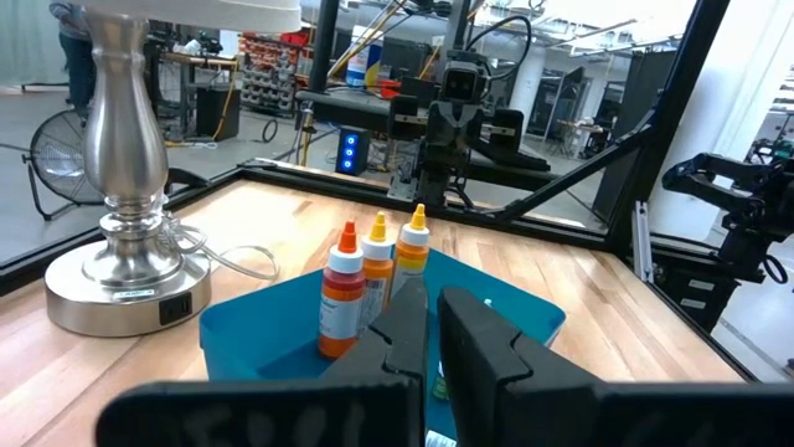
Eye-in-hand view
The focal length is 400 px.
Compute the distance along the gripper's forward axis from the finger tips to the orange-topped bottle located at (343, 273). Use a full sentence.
Ignoring sideways offset, the orange-topped bottle located at (343, 273) is ahead of the fingertips along the gripper's axis by 0.202 m.
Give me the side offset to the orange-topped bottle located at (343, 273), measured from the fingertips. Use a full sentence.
Lining my fingers up with the orange-topped bottle located at (343, 273) takes a sideways move of 0.058 m left.
